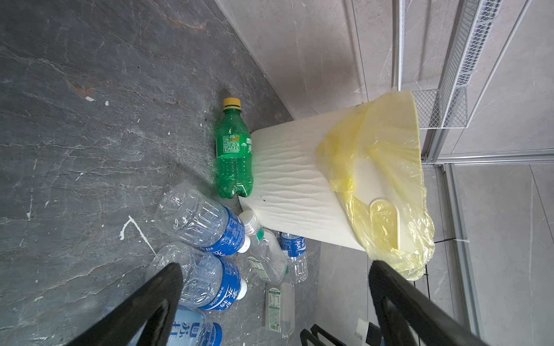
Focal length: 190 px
[request] In a y-up frame laid over the photo, is the y component of the offset vector from the green bottle near (233, 141) toward the blue label near (228, 245) negative or positive?
[reply] Negative.
[request] If someone viewed this photo upside down, would the blue label near (228, 245) look lower than the green bottle near (233, 141) to them?
[reply] No.
